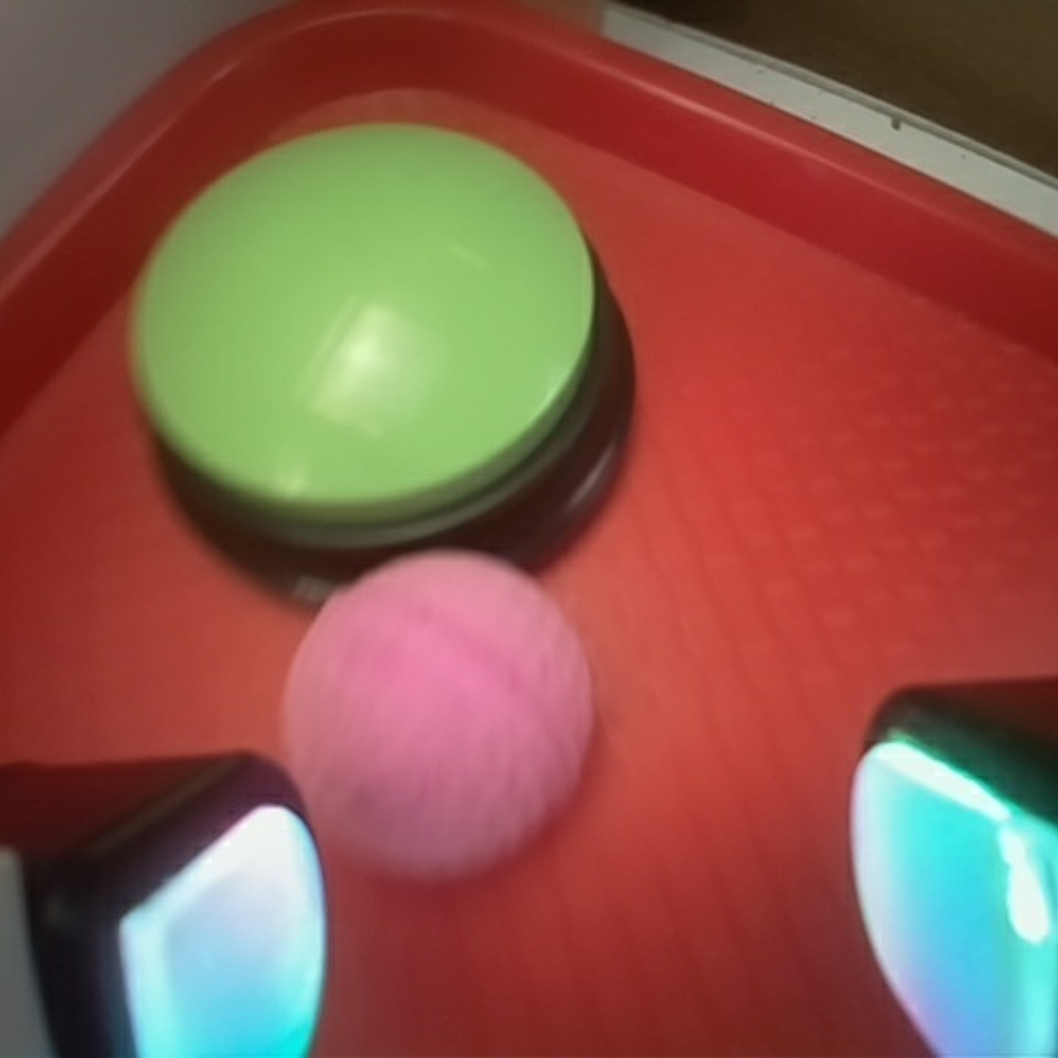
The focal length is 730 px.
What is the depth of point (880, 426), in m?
0.15
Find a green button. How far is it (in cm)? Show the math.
Position in the image: (362, 314)
Opposite edges: (135, 325), (589, 325)
Size in the image = 589 - 135 = 454 px
Actual size ~ 7.2 cm
Depth = focal length * actual size / size in the image = 730 * 7.2 / 454 = 11.6 cm
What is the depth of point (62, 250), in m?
0.14
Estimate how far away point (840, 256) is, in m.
0.16
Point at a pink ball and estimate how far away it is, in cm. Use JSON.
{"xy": [441, 715], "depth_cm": 9.4}
